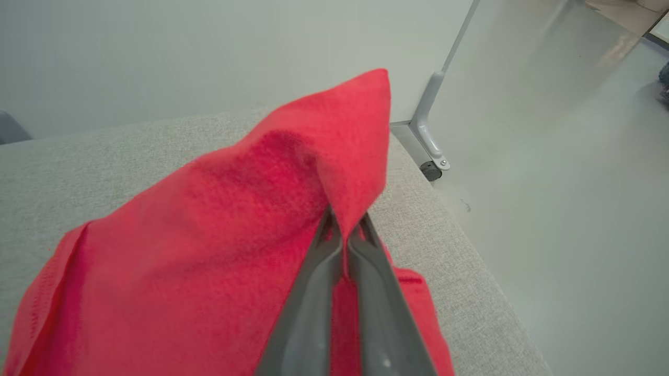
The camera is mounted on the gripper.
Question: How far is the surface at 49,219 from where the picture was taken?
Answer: About 0.173m.

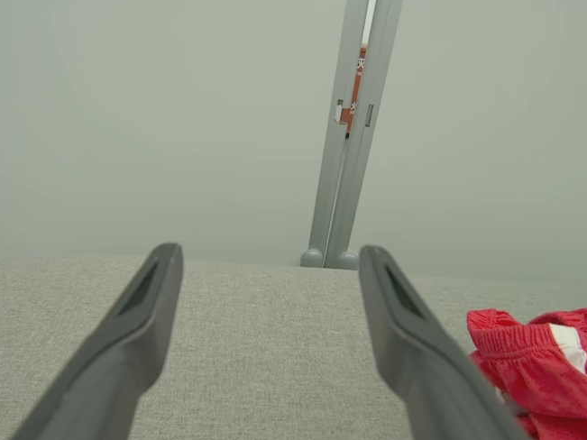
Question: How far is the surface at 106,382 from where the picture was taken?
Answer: About 0.068m.

